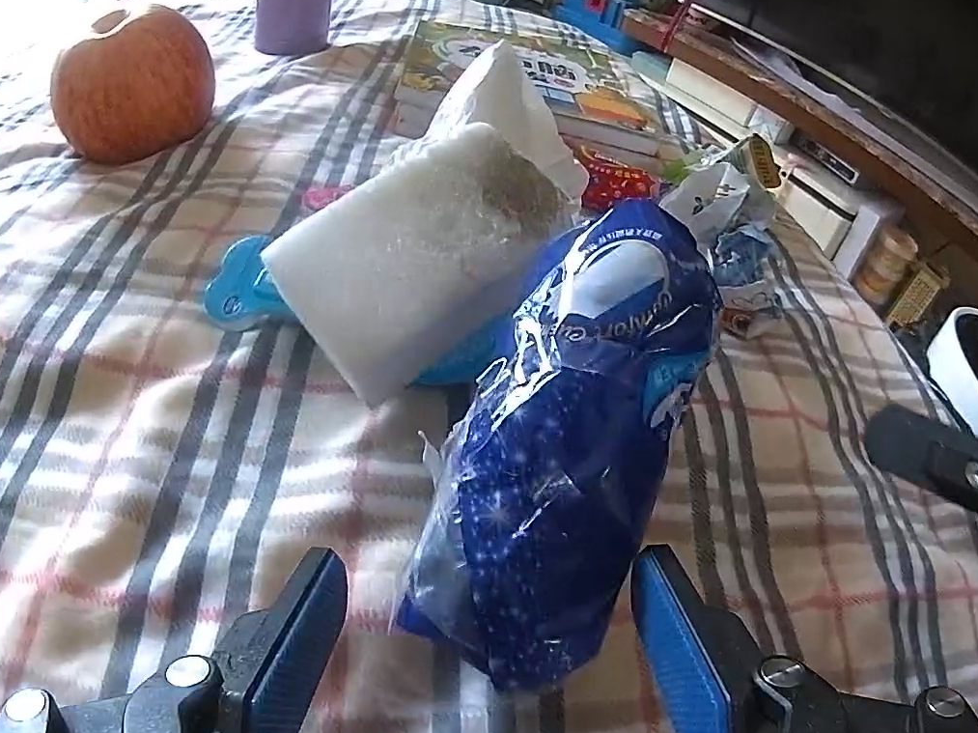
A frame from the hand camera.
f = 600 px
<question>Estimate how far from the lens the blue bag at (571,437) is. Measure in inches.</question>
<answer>Approximately 4.5 in.</answer>
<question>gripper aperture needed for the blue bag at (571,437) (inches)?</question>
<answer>That'd be about 1.7 in.</answer>
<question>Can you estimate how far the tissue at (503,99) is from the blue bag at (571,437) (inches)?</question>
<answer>That's roughly 5.5 in.</answer>
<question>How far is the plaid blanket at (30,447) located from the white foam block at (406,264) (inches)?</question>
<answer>Approximately 4.9 in.</answer>
